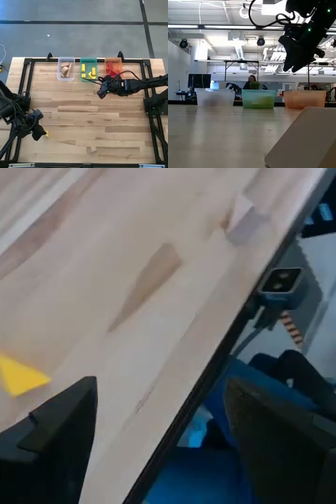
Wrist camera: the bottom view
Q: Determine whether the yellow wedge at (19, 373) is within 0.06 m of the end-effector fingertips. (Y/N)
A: N
